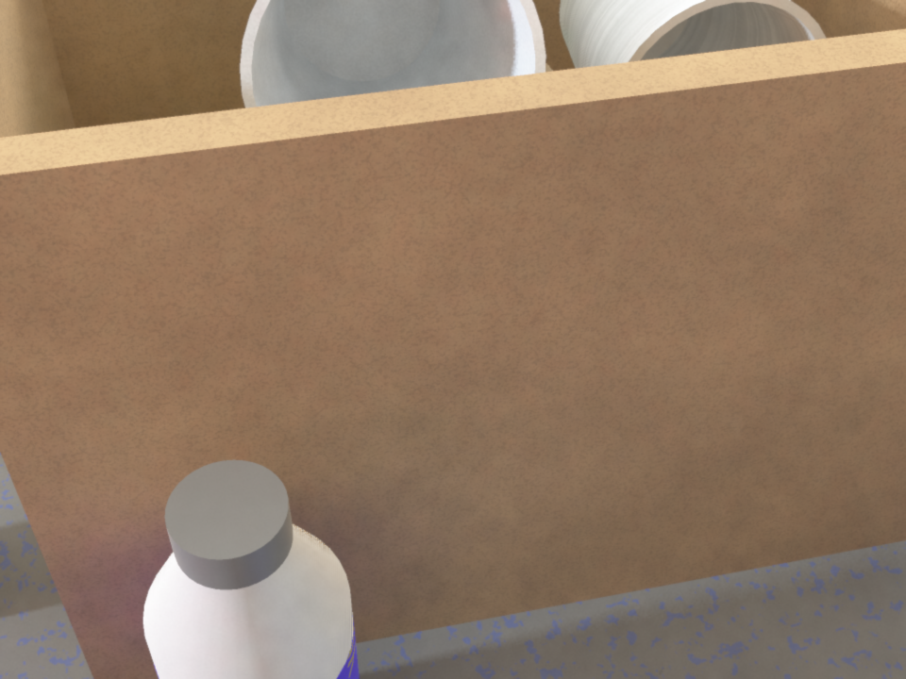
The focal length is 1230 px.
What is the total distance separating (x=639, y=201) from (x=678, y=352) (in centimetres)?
6.3

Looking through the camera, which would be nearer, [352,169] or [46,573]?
[352,169]

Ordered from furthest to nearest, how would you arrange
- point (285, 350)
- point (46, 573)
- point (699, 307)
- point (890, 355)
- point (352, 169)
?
point (46, 573) > point (890, 355) > point (699, 307) > point (285, 350) > point (352, 169)

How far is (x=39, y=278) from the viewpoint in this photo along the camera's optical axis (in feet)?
0.954

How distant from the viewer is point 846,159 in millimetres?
319

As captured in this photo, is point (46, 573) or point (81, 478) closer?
point (81, 478)

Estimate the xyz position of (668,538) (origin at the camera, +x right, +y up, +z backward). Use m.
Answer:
(0.075, -0.069, -0.431)

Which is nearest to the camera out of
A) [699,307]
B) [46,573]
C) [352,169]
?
[352,169]

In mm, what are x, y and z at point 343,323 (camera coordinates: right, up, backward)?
(-29, 4, -323)

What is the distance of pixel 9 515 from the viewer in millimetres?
474

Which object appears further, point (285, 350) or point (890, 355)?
point (890, 355)

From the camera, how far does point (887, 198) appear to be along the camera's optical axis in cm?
33.3

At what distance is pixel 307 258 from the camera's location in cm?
30.4

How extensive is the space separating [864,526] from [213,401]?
9.96 inches

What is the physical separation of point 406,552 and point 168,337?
0.127 m

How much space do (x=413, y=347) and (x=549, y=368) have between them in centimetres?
4.3

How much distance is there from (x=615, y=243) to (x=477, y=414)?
2.75 inches

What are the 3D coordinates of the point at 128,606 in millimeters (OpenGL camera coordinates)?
(-103, -85, -392)

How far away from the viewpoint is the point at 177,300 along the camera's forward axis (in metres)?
0.305

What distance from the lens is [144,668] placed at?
0.419 metres

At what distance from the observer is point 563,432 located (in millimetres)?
375

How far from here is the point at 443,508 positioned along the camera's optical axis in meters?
0.390

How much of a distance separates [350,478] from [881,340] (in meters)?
0.167
